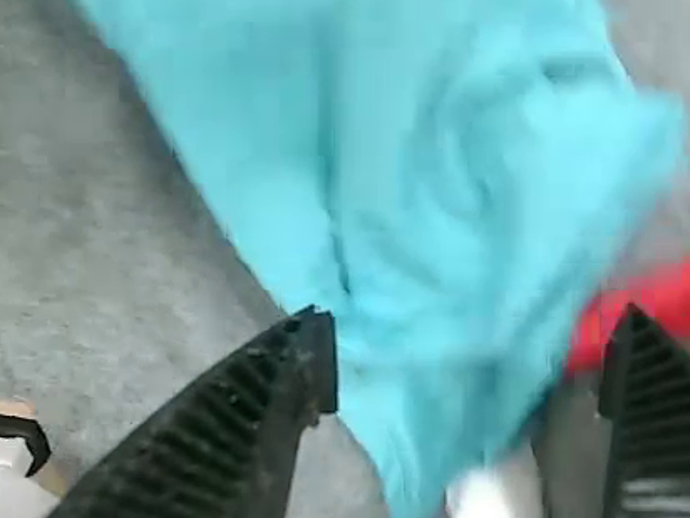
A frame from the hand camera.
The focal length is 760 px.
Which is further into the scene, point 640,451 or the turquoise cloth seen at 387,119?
The turquoise cloth seen at 387,119 is the more distant one.
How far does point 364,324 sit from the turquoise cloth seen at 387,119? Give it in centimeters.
Roughly 7.2cm.
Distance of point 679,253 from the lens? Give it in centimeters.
The camera is 27.9cm from point 679,253.
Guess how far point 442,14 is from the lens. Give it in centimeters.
About 23.8cm.
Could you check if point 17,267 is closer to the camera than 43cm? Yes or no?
yes
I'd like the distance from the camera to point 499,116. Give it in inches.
9.8in from the camera.
